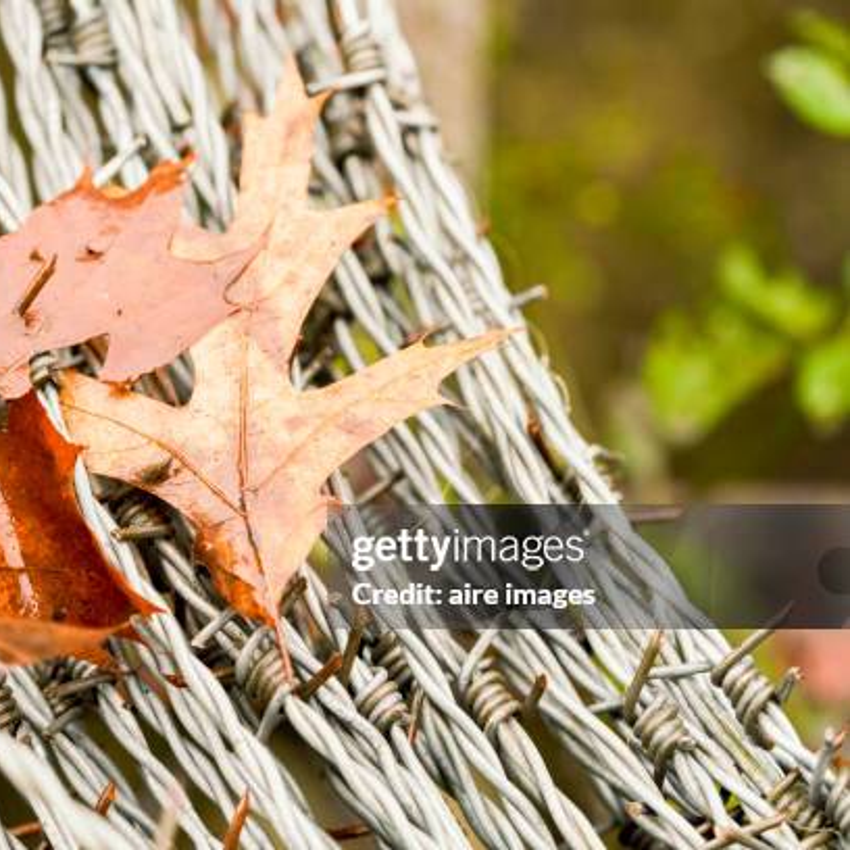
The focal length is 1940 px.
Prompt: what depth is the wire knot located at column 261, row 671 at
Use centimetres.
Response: ~31.6 centimeters

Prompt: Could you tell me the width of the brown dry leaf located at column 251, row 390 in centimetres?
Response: ~8.6 centimeters

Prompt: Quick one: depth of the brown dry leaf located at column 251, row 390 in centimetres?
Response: ~33.6 centimeters

